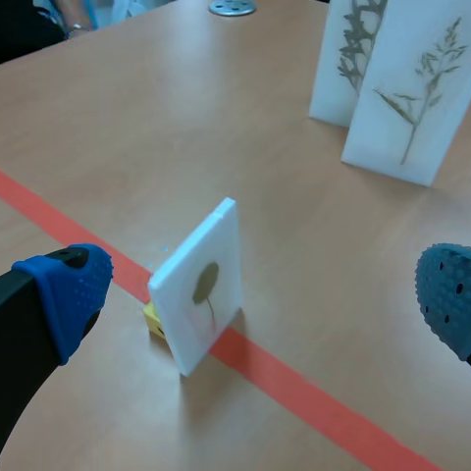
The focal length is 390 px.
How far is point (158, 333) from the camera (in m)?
0.222
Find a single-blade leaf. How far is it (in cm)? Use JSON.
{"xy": [202, 288], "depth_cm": 18.0}
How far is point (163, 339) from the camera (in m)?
0.223
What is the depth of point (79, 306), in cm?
9.8
